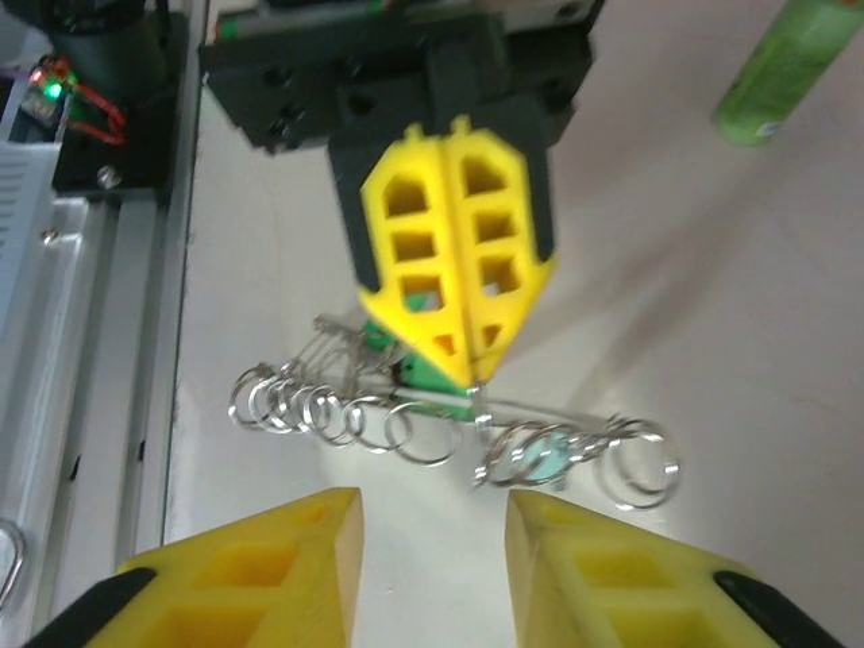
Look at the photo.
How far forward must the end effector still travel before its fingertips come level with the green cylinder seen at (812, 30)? 0.33 m
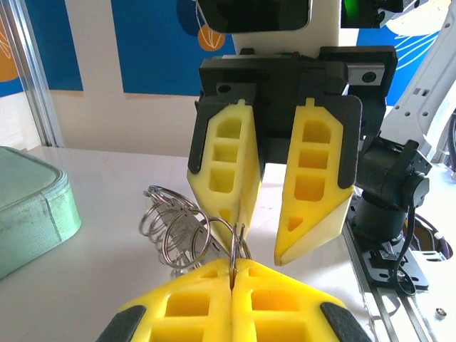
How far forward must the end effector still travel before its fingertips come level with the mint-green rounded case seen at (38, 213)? 0.22 m
